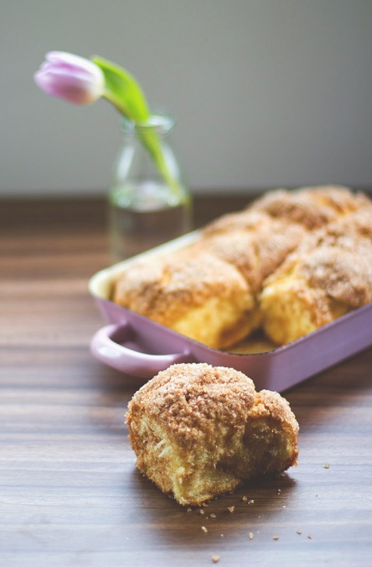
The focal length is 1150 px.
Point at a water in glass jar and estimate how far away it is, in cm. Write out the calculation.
Position in the image: (145, 218)
Opposite edges: (110, 232), (188, 202)
Size in the image = √((188 - 110)² + (232 - 202)²) = 84 px
Actual size ≈ 7.4 cm
Depth = focal length × actual size / size in the image = 1150 × 7.4 / 84 = 101.3 cm
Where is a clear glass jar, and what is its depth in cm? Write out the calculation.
Position in the image: (146, 190)
Opposite edges: (142, 251), (154, 114)
Size in the image = √((154 - 142)² + (251 - 114)²) = 138 px
Actual size ≈ 11.9 cm
Depth = focal length × actual size / size in the image = 1150 × 11.9 / 138 = 99.2 cm
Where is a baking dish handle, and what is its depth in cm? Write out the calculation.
Position in the image: (129, 354)
Opposite edges: (91, 340), (190, 360)
Size in the image = √((190 - 91)² + (360 - 340)²) = 101 px
Actual size ≈ 7.3 cm
Depth = focal length × actual size / size in the image = 1150 × 7.3 / 101 = 83.1 cm
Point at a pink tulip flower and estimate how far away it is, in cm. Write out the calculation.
Position in the image: (71, 77)
Opposite edges: (40, 68), (104, 89)
Size in the image = √((104 - 40)² + (89 - 68)²) = 67 px
Actual size ≈ 5.5 cm
Depth = focal length × actual size / size in the image = 1150 × 5.5 / 67 = 94.4 cm
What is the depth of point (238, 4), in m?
1.151
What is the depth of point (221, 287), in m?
0.868
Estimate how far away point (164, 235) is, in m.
1.003
